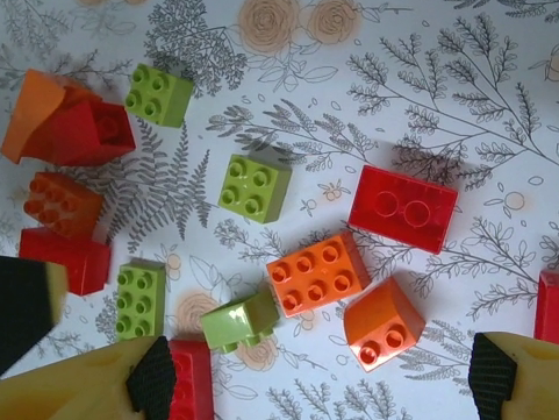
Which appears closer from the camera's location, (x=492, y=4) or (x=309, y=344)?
(x=492, y=4)

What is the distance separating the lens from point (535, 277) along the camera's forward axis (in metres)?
0.215

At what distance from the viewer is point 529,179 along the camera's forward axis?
21.2 cm

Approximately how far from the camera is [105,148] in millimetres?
295

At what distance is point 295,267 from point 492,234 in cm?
10.3

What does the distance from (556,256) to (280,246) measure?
147 mm

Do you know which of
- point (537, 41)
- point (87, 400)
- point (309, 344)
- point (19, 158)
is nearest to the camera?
point (87, 400)

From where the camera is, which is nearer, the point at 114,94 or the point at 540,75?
the point at 540,75

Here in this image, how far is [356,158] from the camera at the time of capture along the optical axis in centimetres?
24.9

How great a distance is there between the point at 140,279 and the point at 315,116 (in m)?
0.157

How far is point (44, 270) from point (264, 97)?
151mm

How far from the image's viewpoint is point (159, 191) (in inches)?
12.20

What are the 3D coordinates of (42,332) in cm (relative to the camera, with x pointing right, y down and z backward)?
(-12.0, 6.1, -24.3)

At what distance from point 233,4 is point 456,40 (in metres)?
0.137

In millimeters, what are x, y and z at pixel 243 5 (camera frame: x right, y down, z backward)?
(-22, -125, -273)

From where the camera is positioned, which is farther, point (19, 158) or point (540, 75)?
point (19, 158)

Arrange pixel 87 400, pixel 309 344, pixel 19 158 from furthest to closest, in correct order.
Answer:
pixel 19 158, pixel 309 344, pixel 87 400

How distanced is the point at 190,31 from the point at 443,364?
249 millimetres

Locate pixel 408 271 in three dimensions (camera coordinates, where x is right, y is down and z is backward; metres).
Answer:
(0.070, 0.033, -0.242)

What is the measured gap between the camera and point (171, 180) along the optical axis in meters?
0.305

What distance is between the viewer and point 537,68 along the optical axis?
0.207m

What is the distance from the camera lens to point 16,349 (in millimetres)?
230

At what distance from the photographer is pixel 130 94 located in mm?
283
